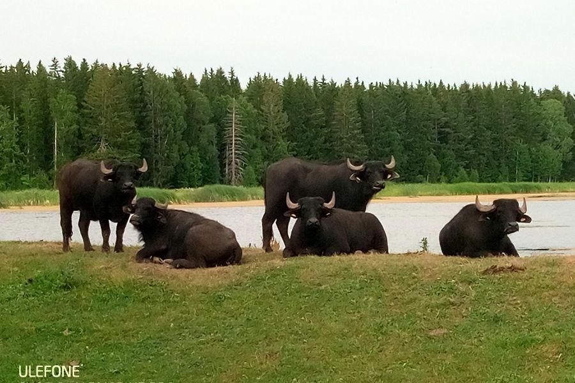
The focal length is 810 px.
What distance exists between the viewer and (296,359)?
27.0 ft

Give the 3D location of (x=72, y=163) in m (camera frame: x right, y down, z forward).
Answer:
(-3.85, -0.50, 14.57)

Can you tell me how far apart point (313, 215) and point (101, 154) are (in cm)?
4309

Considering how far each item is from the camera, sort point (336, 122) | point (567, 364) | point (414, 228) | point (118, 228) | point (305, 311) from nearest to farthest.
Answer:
point (567, 364)
point (305, 311)
point (118, 228)
point (414, 228)
point (336, 122)

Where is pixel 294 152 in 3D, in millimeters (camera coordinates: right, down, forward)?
(587, -3385, 71250)

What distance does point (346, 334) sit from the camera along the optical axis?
8.70 m

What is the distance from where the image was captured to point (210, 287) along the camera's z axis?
10.5m

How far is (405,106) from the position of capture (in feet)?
256

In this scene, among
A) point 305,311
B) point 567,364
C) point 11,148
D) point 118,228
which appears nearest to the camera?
point 567,364

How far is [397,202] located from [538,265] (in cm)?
3982

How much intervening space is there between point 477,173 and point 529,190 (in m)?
19.3

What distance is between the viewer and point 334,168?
1434 cm

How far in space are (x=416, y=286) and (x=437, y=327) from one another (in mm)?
1173

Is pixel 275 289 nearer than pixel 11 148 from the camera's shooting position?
Yes

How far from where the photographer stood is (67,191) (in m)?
14.2

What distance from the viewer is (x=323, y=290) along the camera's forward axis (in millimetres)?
9992

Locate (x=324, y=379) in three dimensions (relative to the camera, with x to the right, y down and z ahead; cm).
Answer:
(36, 179, 776)

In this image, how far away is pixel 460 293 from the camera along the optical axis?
942cm

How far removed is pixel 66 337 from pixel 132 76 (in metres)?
54.6

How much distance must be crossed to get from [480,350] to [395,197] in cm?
4547

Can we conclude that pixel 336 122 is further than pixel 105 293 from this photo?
Yes

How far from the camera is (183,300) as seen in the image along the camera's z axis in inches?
397

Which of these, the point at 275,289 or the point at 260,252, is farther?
the point at 260,252
